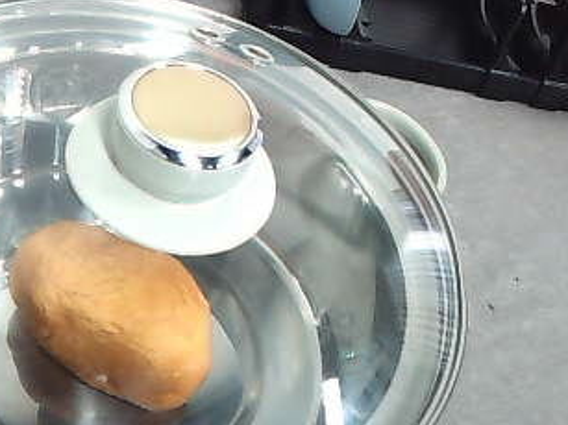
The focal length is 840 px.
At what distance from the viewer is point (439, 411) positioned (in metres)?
0.293

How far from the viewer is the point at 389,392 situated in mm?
307

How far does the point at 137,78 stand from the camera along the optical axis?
0.883 feet

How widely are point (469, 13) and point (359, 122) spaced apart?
14.18 inches

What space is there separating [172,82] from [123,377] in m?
0.126

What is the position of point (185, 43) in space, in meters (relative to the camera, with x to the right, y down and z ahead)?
(-0.044, -0.076, 0.381)

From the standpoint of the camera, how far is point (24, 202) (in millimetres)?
385

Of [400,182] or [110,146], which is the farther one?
[400,182]

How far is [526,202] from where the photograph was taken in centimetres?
59.8

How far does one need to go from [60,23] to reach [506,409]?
31.6 centimetres

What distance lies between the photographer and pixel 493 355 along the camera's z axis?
499 millimetres

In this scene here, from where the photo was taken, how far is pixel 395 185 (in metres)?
0.370

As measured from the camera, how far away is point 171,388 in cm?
33.2

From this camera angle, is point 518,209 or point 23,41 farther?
point 518,209

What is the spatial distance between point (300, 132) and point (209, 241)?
0.433ft

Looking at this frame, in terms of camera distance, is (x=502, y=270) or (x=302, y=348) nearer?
(x=302, y=348)

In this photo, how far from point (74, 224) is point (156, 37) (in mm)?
94

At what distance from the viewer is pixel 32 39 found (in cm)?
35.5

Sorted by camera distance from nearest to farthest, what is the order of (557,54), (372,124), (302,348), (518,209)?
(372,124) → (302,348) → (518,209) → (557,54)

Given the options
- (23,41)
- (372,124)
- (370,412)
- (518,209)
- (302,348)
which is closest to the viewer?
(370,412)

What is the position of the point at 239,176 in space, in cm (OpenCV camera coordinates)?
(-1.4, -1.2, 27.0)

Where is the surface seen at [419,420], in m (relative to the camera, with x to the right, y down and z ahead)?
(0.047, 0.073, 0.291)

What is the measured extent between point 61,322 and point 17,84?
0.351ft
